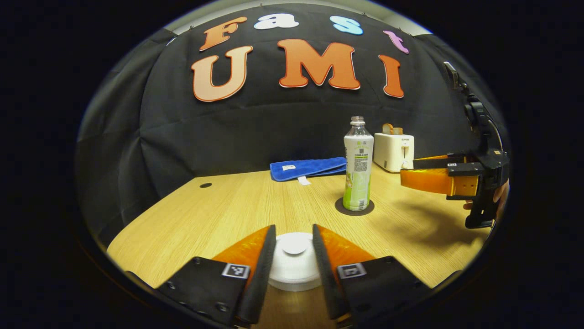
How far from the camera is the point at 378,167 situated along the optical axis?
57.0 centimetres

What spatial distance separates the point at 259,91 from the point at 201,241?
0.610 m

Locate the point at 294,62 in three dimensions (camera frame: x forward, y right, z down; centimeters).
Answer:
(47.1, 1.1, -50.0)

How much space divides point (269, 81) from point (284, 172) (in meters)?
0.442

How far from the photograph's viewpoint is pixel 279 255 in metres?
0.107

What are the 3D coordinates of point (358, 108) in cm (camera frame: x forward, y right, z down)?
(57.4, 30.3, -29.8)

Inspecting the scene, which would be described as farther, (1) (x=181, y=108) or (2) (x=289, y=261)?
(1) (x=181, y=108)

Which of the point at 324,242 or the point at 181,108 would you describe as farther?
the point at 181,108

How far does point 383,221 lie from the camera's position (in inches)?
9.40

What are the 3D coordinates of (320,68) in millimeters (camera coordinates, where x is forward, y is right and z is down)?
(485, 118, -472)

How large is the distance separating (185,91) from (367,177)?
79.9cm

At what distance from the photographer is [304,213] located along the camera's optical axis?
0.316 m

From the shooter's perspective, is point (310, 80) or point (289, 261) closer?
point (289, 261)

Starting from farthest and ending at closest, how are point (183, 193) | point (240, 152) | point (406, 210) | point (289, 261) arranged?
point (240, 152), point (183, 193), point (406, 210), point (289, 261)

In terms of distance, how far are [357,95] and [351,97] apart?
34 millimetres

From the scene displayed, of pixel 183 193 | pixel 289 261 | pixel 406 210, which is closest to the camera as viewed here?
pixel 289 261

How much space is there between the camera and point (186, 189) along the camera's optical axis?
47.8 cm

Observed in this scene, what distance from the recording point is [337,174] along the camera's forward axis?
1.841ft

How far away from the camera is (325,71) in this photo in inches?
19.29

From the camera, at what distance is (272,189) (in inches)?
18.33

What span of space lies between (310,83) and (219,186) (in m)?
0.599

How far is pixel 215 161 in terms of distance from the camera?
61.1cm

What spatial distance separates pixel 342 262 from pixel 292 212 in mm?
254
